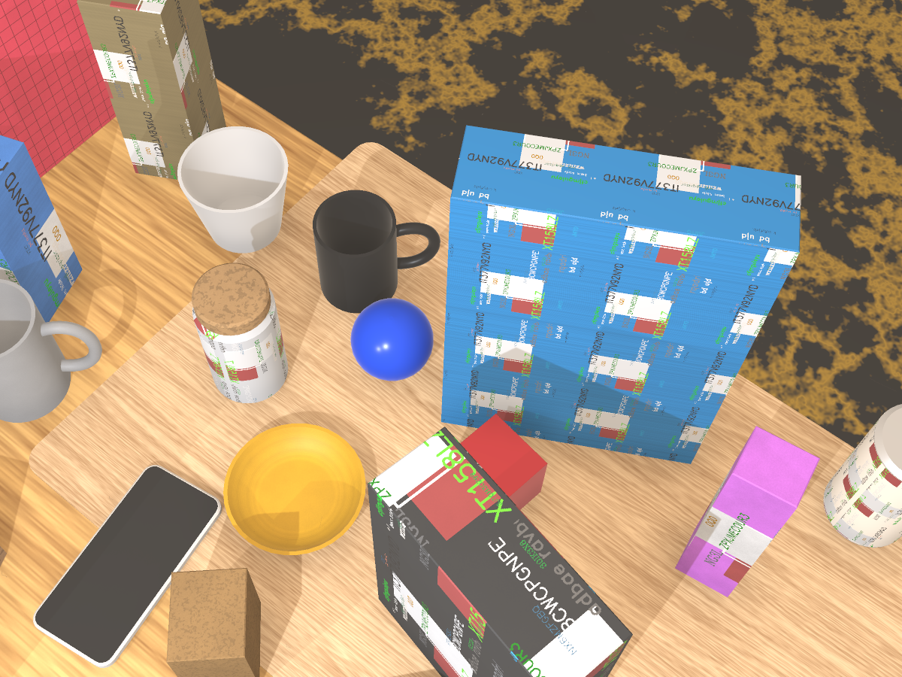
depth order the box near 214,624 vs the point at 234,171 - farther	The point at 234,171
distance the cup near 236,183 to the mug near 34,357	249 mm
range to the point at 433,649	775 mm
